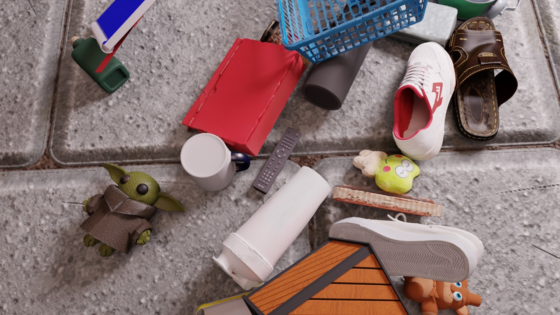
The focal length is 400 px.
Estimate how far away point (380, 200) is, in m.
0.676
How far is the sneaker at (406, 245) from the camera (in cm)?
63.6
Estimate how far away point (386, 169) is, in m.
0.696
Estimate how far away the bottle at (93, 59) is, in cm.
80.0
